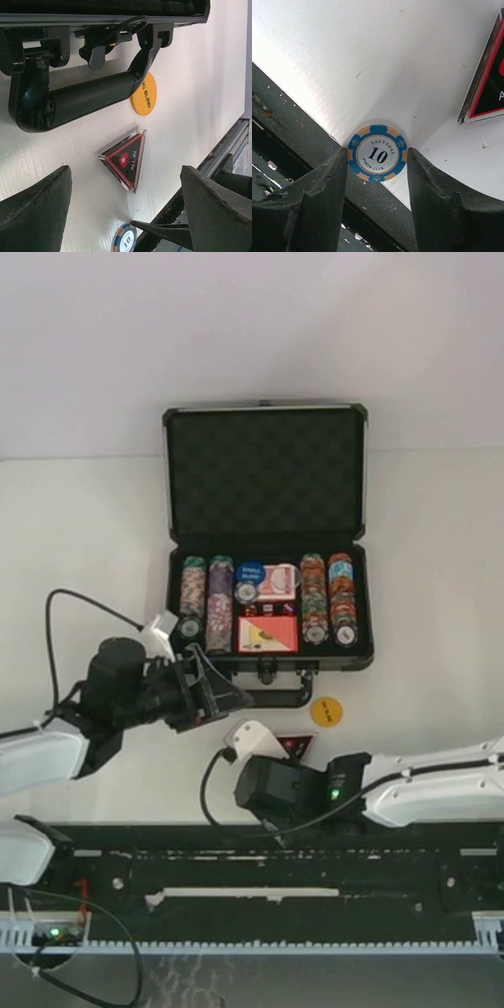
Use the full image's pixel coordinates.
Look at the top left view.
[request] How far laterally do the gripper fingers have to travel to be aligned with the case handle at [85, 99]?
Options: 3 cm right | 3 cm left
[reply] 3 cm left
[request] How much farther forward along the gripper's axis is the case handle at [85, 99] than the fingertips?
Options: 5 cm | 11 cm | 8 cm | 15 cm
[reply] 5 cm
